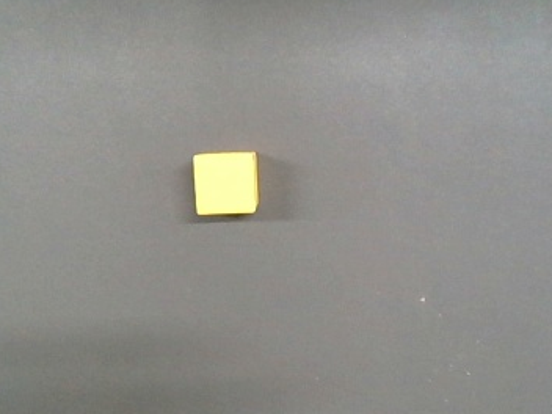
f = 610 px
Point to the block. (x=226, y=184)
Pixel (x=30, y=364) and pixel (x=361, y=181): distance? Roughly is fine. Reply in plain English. approx 37 cm
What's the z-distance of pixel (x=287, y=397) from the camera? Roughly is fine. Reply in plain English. It's roughly 58 cm from the lens.
